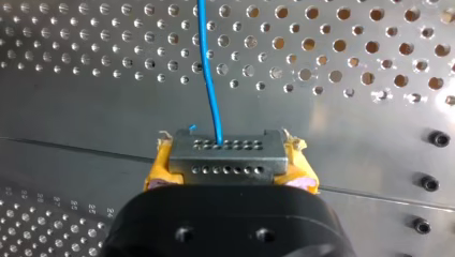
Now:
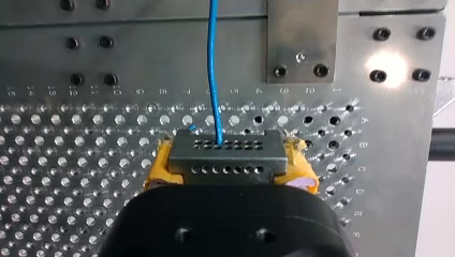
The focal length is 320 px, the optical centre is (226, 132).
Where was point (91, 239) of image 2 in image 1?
out of view
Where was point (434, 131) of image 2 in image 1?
out of view
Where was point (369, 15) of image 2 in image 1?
out of view
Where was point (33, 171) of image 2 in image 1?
out of view
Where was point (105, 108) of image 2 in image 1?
out of view
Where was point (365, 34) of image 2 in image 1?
out of view
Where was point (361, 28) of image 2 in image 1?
out of view
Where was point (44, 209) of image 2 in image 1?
out of view
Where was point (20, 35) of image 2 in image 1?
[346, 200]
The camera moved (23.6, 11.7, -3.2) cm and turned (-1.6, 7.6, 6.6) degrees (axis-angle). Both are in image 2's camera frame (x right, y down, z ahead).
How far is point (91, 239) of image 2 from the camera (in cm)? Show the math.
In image 1: out of view, so can't triangulate
Estimated depth ≈ 31.7 cm
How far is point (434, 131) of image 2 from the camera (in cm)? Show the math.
In image 1: out of view, so can't triangulate
Estimated depth ≈ 28.1 cm
